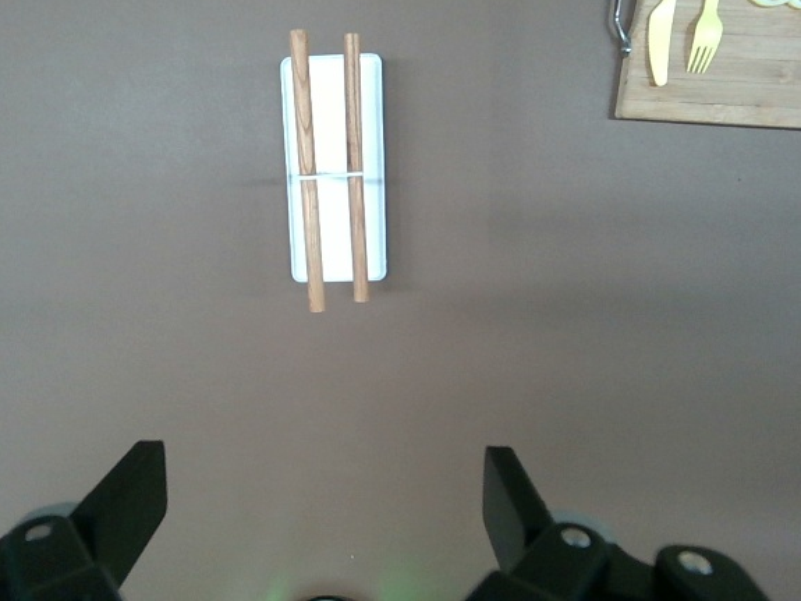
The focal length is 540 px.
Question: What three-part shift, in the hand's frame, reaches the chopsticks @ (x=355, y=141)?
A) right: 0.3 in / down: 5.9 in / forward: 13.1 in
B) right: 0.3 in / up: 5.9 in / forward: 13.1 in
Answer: B

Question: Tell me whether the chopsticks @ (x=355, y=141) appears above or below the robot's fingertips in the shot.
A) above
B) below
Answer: A

